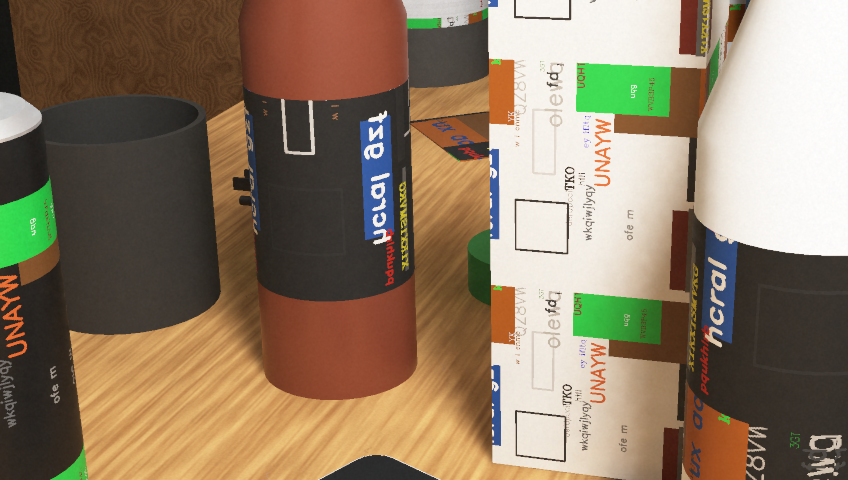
Query: Find the real distance, not the image one, between the spot at pixel (335, 172) and the card at (459, 134). Answer in mm.
Result: 348 millimetres
Query: Find the real distance, not the image one, between the spot at pixel (502, 21) and the spot at pixel (611, 84). Answer in mm.
Result: 38 millimetres
Query: Find the real distance, not the image one, between the spot at pixel (154, 423) and the spot at pixel (639, 143). Answer in mm.
Result: 208 millimetres
Query: Find the real distance, not the image one, between the spot at pixel (514, 81) and the spot at pixel (146, 196). Answer in mm.
Result: 199 millimetres
